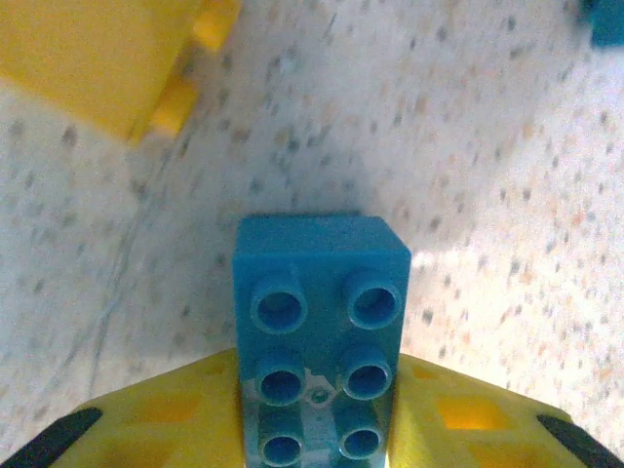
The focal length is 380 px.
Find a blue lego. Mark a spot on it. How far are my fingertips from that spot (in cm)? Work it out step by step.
Where the fingertips would meet: pixel (317, 372), depth ≈ 9.3 cm
Blue lego: pixel (322, 280), depth ≈ 6.8 cm
Ahead = object depth − fingertip depth = 6.8 − 9.3 = -2.5 cm
Right of the fingertips ≈ 0.1 cm
Down from the fingertips ≈ -2.6 cm
Distance = √(ahead² + right² + down²) = √((-2.5)² + 0.1² + (-2.6)²) = 3.6 cm
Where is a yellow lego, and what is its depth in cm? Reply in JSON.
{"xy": [102, 58], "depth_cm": 5.5}
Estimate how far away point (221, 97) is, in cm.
7.3
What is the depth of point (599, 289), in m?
0.112
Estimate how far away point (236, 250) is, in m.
0.067
